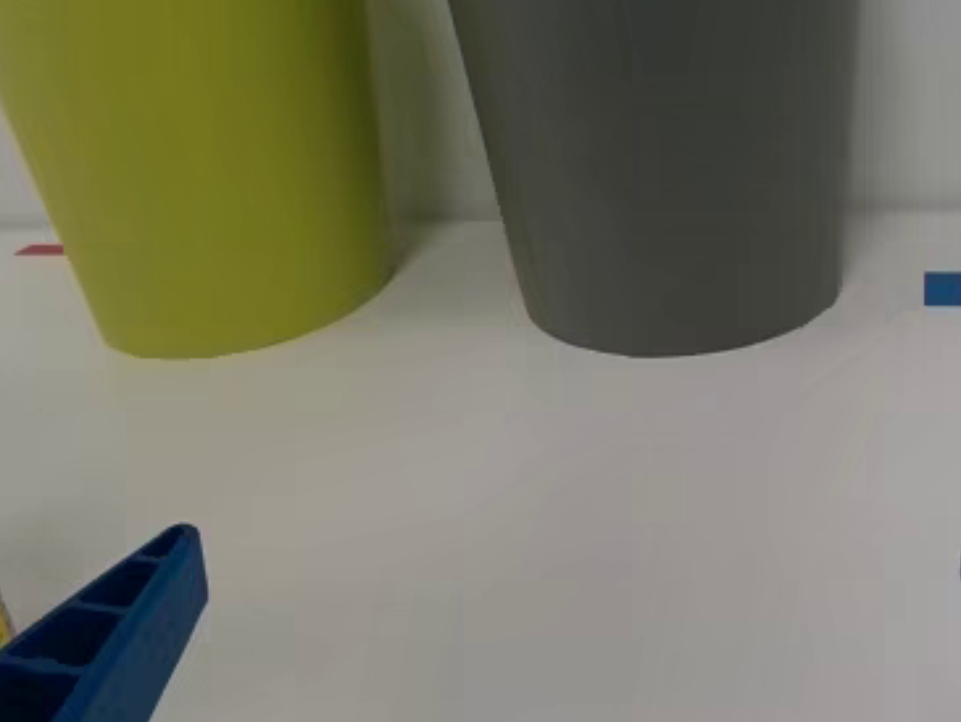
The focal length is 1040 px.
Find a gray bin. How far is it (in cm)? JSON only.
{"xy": [656, 40], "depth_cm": 38.4}
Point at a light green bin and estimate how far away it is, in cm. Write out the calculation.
Position in the image: (193, 88)
Endpoints: (12, 120), (369, 85)
Apparent span = √((369 − 12)² + (120 − 85)²) = 359 px
Physical span ≈ 16.2 cm
Depth = focal length × physical span ÷ apparent span = 1040 × 16.2 ÷ 359 = 46.9 cm
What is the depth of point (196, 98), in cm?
45.1
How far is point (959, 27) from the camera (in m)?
0.528
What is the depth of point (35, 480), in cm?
40.6
